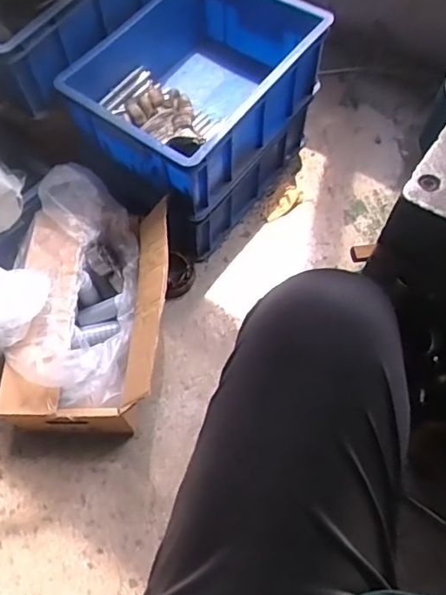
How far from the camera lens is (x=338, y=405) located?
40.7cm

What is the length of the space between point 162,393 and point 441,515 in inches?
18.55

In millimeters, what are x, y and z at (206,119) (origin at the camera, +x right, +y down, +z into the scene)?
(-31, -328, 989)

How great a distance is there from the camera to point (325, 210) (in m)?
1.084

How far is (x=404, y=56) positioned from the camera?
117.9 centimetres

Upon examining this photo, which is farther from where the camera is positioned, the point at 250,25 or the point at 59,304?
the point at 250,25

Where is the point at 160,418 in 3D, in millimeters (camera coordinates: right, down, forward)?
(-105, 202, 881)

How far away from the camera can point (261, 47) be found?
1.029m

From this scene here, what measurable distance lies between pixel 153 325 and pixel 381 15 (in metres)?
0.955

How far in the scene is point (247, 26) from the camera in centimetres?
102.2

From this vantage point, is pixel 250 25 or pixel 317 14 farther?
pixel 250 25

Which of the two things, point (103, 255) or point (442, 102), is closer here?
point (442, 102)

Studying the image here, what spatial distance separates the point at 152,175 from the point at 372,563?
66.3 centimetres

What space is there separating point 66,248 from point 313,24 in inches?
22.37

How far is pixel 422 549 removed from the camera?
81.2cm

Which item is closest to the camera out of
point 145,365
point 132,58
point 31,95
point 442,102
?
point 442,102

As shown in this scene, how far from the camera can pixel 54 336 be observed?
2.717 ft

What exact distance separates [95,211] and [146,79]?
27.6 cm

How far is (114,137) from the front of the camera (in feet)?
2.890

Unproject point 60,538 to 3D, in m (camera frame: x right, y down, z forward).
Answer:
(-0.248, 0.367, 0.800)

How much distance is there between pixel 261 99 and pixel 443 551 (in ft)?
2.450

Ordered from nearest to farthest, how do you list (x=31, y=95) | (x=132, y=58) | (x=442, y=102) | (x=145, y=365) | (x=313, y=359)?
(x=313, y=359) → (x=442, y=102) → (x=145, y=365) → (x=31, y=95) → (x=132, y=58)

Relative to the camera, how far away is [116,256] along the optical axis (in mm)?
959
